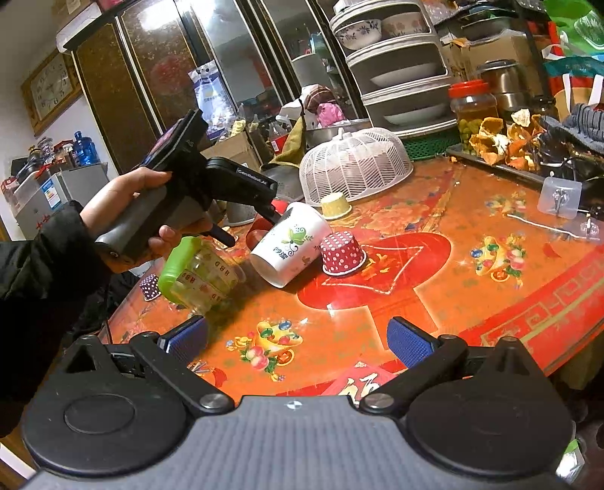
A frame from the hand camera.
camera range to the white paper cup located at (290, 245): 286 millimeters.
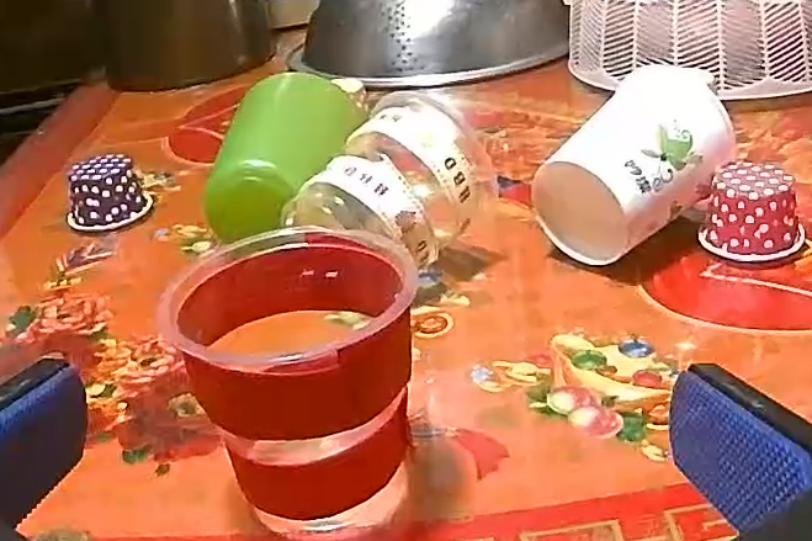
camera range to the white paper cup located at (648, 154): 370 millimeters.
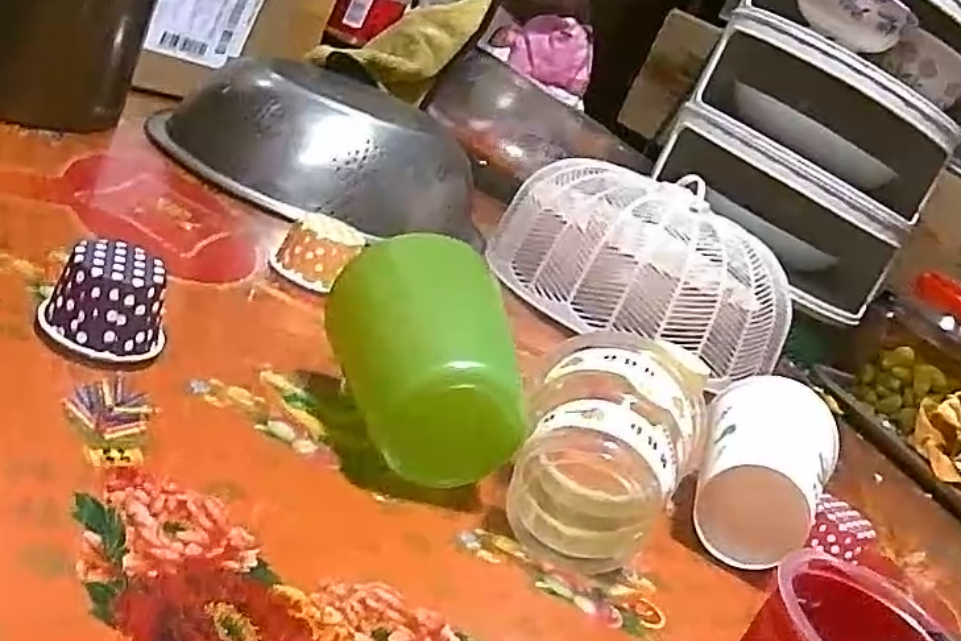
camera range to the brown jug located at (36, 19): 491 millimeters.
